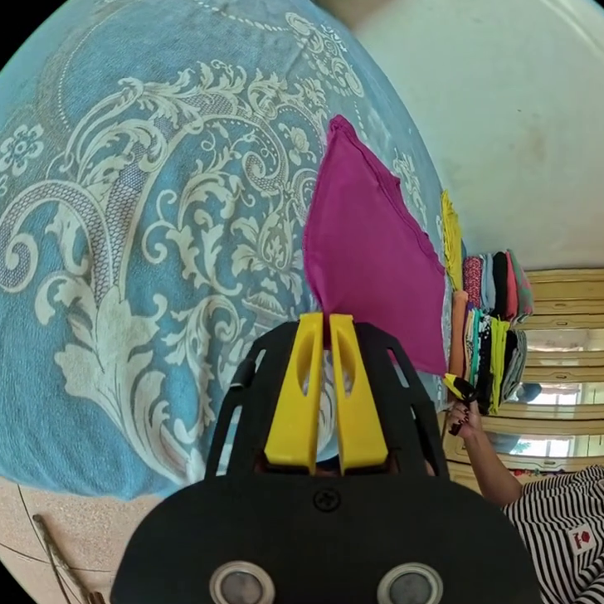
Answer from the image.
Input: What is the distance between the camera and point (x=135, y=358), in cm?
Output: About 13.7 centimetres.
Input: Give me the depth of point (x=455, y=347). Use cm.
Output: Somewhere near 91.4 centimetres.
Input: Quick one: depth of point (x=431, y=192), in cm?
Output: Roughly 84.0 centimetres.
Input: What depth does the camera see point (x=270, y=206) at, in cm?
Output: It's roughly 24.4 centimetres from the lens.
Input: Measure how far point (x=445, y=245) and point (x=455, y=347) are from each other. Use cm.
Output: roughly 47.5 centimetres
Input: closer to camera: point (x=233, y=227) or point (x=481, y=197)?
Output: Point (x=233, y=227) is nearer.
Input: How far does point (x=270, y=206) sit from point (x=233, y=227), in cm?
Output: I get 5.7 centimetres.
